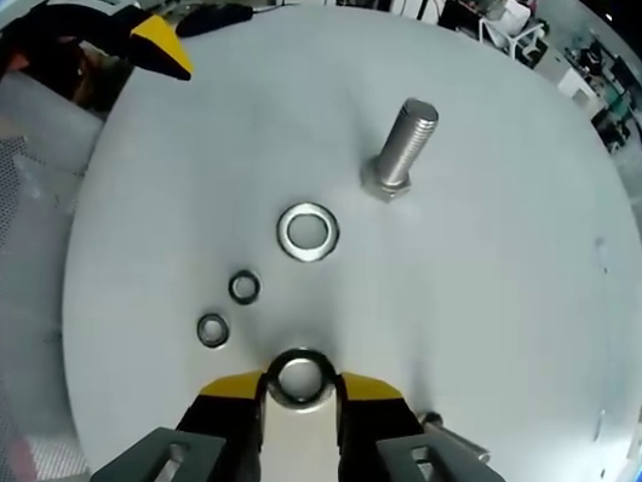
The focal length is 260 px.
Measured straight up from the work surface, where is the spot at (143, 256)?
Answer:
0.0 cm
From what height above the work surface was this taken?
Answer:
13.5 cm
